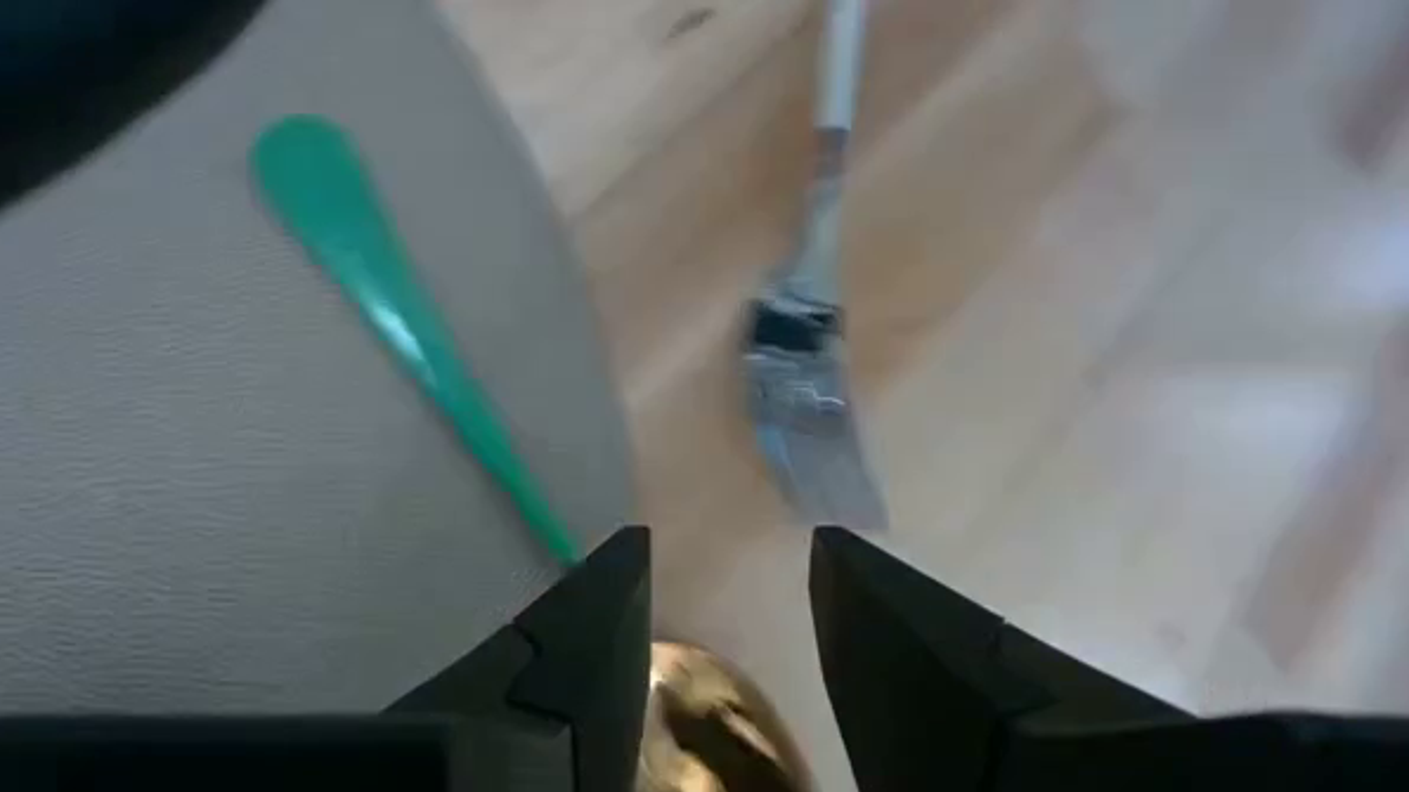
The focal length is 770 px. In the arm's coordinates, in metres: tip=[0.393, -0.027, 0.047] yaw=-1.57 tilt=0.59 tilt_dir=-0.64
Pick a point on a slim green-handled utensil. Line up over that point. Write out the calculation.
Slim green-handled utensil: pixel (308, 164)
Where the gripper would land: (618, 553)
Gap right in the image ≈ -0.063 m
Gap up in the image ≈ 0.072 m
Image right, in the arm's axes = (cos(yaw), sin(yaw)) = (cos(-1.57), sin(-1.57)) = (0.001, -1.000)
Image up, in the arm's axes = (-sin(yaw), cos(yaw)) = (1.000, 0.001)
Move = gap right × image right + gap up × image up = -0.063 × (0.001, -1.000) + 0.072 × (1.000, 0.001) = (0.072, 0.063) m
Target = tip + move = (0.393, -0.027) + (0.072, 0.063) = (0.465, 0.036) m
Distance to move = √(0.072² + 0.063²) = 0.096 m
Lined up before the move (within 0.02 m)? 0.096 ≥ 0.02, so no
